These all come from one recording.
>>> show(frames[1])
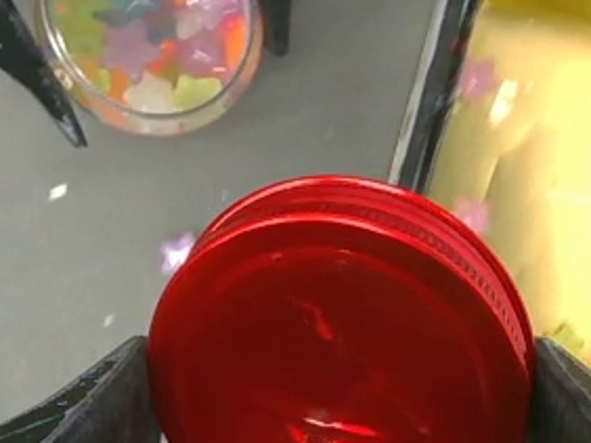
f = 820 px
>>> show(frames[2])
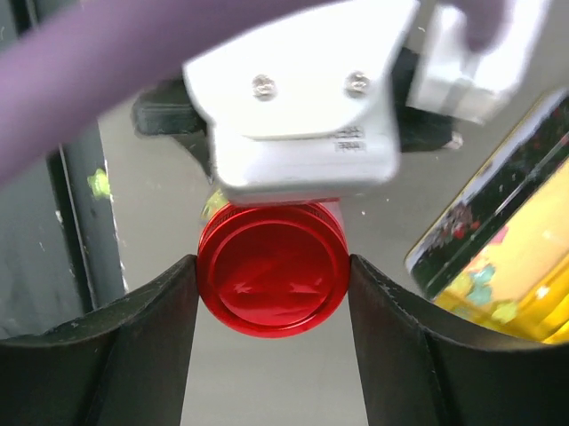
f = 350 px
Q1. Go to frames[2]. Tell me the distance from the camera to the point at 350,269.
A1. 14.4 centimetres.

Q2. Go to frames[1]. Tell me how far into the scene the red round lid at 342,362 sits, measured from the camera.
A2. 13.0 centimetres.

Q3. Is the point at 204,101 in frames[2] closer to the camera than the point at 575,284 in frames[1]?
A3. Yes.

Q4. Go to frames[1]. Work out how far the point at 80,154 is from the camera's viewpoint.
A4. 36.8 centimetres.

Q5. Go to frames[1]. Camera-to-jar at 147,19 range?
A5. 26.8 centimetres.

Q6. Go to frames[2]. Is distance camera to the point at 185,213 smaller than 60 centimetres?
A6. Yes.

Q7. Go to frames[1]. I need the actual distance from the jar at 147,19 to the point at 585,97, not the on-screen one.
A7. 22.4 centimetres.

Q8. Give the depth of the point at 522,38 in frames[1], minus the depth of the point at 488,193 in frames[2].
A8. 14.4 centimetres.

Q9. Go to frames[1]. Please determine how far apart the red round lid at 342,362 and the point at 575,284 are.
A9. 30.6 centimetres.

